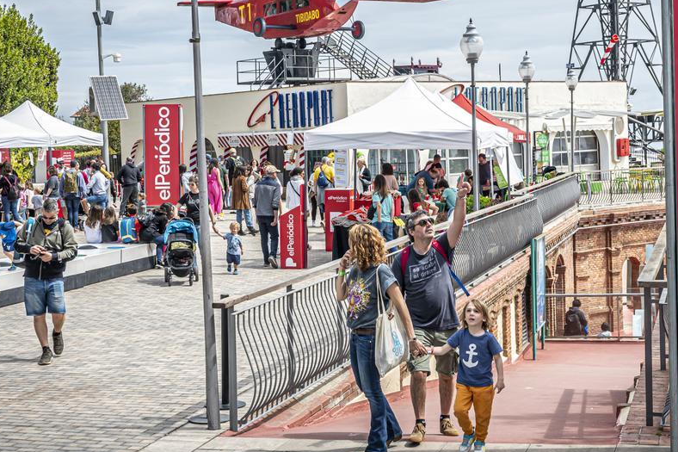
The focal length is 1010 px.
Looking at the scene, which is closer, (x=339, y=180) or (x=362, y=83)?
(x=339, y=180)

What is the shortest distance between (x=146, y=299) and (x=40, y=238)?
14.5 feet

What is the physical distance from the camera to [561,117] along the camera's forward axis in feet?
116

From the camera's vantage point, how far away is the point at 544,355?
69.9 feet

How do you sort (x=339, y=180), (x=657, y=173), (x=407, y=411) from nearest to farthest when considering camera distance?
(x=407, y=411) < (x=339, y=180) < (x=657, y=173)

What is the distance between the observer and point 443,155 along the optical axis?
3864cm

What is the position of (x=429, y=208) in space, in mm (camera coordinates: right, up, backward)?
(1416, 269, -15720)

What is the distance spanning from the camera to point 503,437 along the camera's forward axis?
8562 millimetres

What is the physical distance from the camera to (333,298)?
10066mm

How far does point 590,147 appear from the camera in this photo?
45110 millimetres

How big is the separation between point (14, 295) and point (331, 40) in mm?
32266

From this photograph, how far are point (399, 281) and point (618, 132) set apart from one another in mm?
39793

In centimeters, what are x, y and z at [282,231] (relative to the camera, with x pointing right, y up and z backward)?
(-97, -9, -1750)

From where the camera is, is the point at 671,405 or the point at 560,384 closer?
the point at 671,405

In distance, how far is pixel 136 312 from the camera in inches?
545

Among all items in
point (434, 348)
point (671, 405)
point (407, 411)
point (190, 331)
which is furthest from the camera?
point (190, 331)

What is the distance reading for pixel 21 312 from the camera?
14.1 meters

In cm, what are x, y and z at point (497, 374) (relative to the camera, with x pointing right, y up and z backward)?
(111, -103, -709)

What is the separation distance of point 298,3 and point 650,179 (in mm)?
16539

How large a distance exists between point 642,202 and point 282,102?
14267 mm

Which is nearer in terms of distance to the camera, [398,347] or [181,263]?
[398,347]

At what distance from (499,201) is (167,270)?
26.3ft

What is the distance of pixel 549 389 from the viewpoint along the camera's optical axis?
43.7 feet
